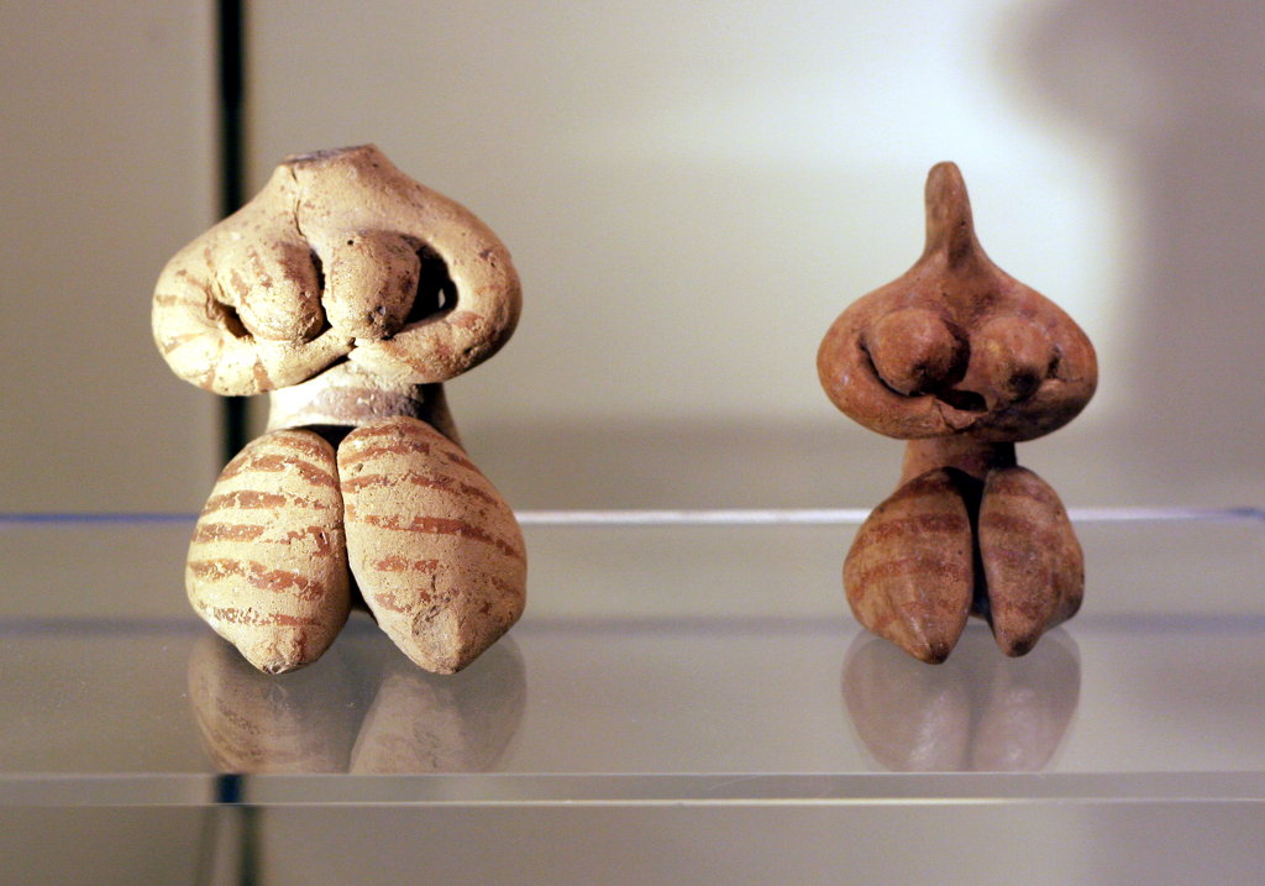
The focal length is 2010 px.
> 20 cm — is the reddish clay figurine seen at x=961, y=440 closer than that to the camera?
no
> Work out how far the beige clay figurine seen at x=347, y=415 is from the camera's viewpoint.
30.5 cm
> Please estimate how far the reddish clay figurine seen at x=961, y=440 lies from the beige clay figurine seen at x=347, y=415.
9.6 cm
> Tell me the distance from the viewpoint to point x=388, y=62.
40.0 cm
> hey which is further back, point x=103, y=245 or point x=891, y=543
point x=103, y=245
